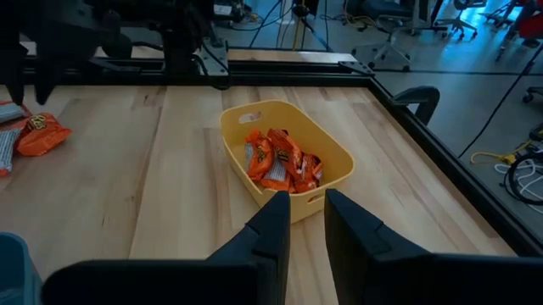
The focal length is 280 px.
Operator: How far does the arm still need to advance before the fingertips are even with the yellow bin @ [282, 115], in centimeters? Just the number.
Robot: 26.5
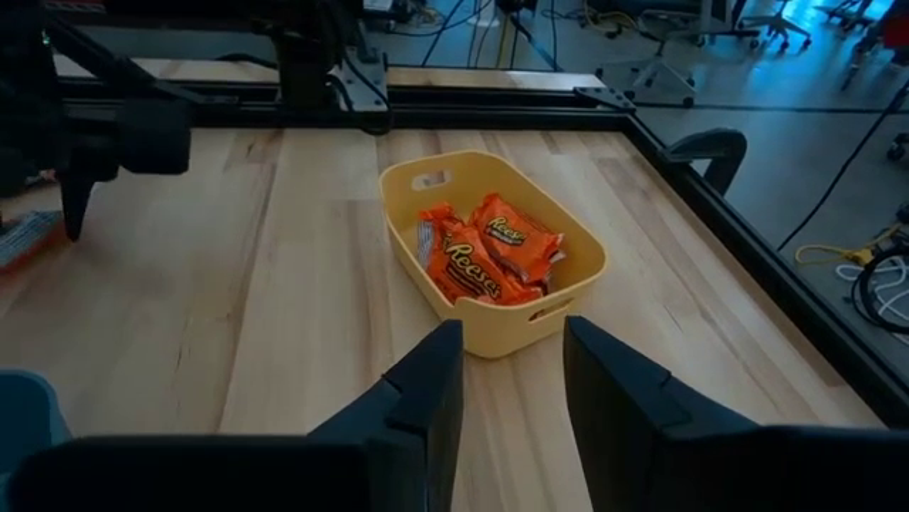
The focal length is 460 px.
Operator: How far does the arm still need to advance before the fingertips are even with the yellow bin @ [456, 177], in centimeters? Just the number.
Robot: 26.6
